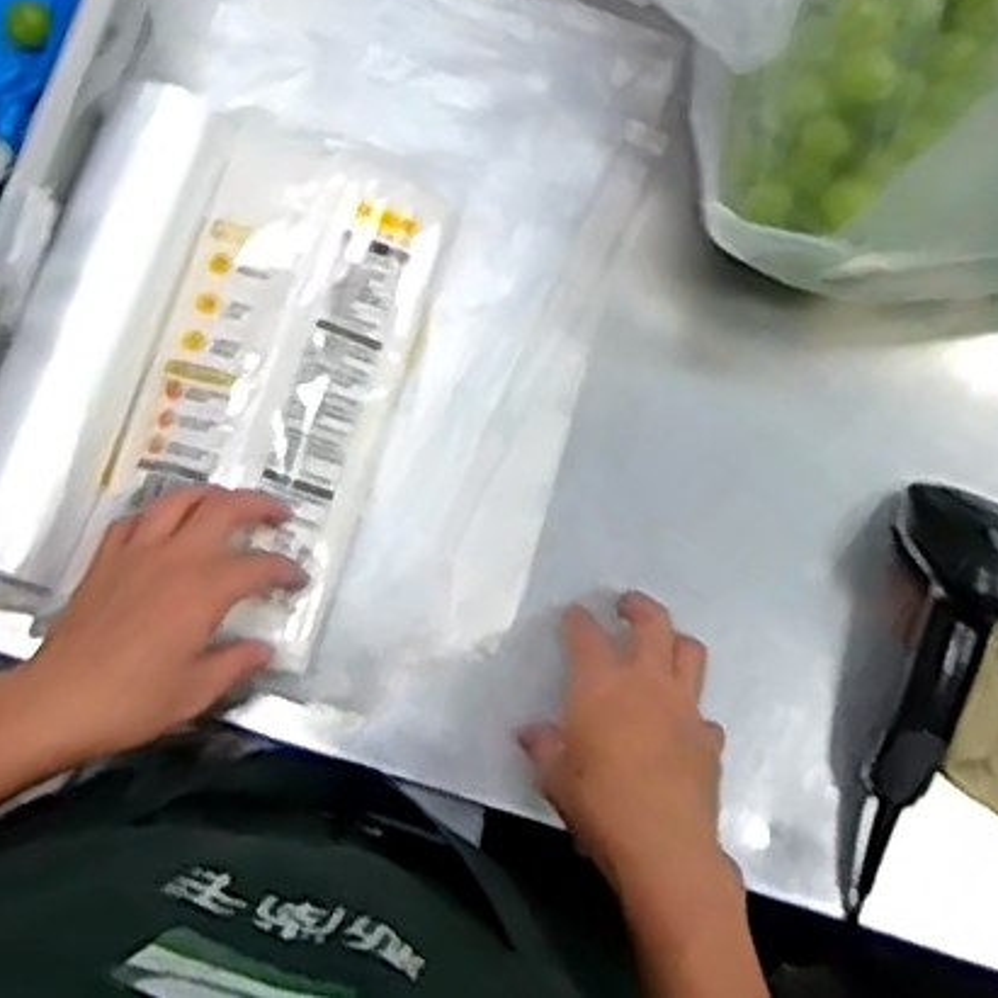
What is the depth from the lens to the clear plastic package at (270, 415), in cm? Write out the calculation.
Edge pixels: (392, 168), (223, 631)
Actual size parallel to the image plane ≈ 25.4 cm
Apparent size = sqrt((392 - 223)^2 + (631 - 168)^2) = 493 px
Focal length ≈ 1360 px
Depth = focal length * actual size / apparent size = 1360 * 25.4 / 493 = 70.1 cm
